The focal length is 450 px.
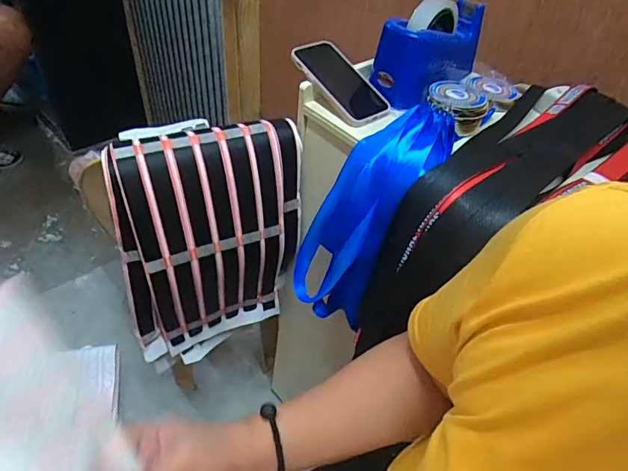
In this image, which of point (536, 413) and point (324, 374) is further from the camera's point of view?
point (324, 374)

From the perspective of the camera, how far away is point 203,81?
4.351 feet

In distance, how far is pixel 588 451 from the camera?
18.6 cm

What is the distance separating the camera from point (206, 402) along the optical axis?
43.54 inches

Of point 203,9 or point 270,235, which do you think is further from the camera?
point 203,9

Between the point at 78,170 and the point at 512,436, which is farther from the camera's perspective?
the point at 78,170

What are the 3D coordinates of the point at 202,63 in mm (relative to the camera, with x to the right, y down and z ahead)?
(-313, -481, 1251)

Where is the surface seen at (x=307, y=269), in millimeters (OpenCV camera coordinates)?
(-9, 50, 655)

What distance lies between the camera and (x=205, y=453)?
1.151ft

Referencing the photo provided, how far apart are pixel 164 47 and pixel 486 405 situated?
138.7 cm

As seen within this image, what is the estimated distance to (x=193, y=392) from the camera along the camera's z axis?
3.619ft

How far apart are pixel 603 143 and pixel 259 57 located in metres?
0.90

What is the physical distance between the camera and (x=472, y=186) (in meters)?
0.49

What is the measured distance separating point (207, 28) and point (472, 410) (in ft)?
3.53

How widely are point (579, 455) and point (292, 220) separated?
21.65 inches

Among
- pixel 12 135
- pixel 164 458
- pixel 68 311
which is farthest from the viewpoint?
pixel 12 135

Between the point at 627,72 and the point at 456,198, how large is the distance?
1.632 ft

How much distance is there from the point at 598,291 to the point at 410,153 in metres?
0.36

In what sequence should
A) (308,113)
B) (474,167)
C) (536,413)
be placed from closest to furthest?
1. (536,413)
2. (474,167)
3. (308,113)

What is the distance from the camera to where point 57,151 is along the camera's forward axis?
1690 mm

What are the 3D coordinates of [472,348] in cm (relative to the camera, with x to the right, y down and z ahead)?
(8.9, 6.4, 25.2)

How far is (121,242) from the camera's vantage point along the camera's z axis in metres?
0.59

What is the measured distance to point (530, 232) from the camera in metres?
0.24
